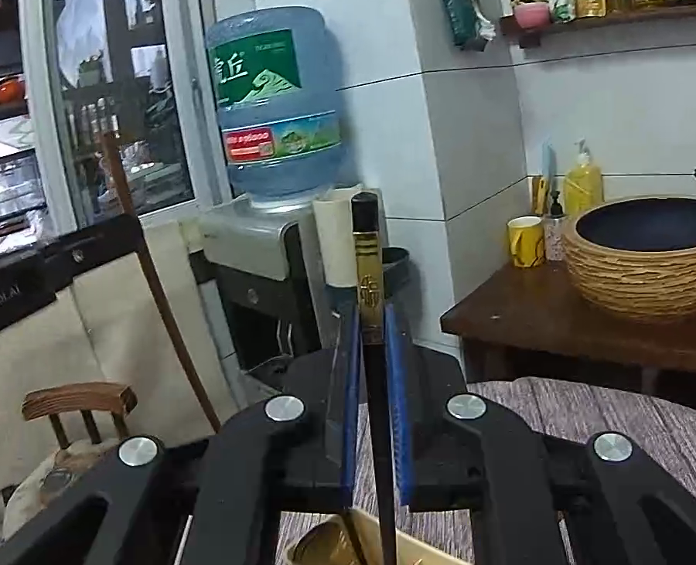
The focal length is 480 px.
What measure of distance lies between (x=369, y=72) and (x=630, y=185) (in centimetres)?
67.9

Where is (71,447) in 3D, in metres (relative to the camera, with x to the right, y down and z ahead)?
(-0.569, 0.369, 0.832)

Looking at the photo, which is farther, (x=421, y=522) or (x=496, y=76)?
(x=496, y=76)

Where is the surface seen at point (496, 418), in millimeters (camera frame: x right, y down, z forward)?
(26, 25, 80)

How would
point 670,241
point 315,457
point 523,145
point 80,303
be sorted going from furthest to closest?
point 523,145, point 80,303, point 670,241, point 315,457

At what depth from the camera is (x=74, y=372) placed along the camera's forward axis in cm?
92.2

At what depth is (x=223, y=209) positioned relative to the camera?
1060 mm

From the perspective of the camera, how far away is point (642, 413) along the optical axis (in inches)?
20.93

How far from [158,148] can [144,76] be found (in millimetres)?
185

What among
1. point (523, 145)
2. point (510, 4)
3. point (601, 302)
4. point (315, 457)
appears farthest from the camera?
point (523, 145)

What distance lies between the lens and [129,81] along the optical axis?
3.228 feet

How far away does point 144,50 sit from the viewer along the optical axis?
0.986m

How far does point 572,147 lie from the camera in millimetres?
1056

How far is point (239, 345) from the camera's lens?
1.166m

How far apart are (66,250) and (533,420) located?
59.1cm

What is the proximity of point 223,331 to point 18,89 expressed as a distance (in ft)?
2.601

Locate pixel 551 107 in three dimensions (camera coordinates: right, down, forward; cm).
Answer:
(51.1, -42.3, 105.5)

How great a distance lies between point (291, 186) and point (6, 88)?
74.7cm

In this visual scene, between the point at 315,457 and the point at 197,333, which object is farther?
the point at 197,333

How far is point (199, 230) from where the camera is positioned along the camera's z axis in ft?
3.490

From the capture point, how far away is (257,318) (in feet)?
3.610

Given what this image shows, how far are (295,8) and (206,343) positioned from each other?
804mm
